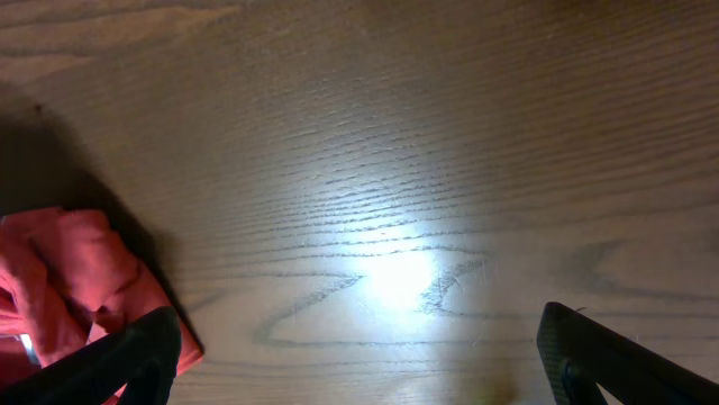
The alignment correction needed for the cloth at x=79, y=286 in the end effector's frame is 19.1 centimeters left and 8.5 centimeters down.
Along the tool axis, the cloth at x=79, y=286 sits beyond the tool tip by 12.8 centimeters.
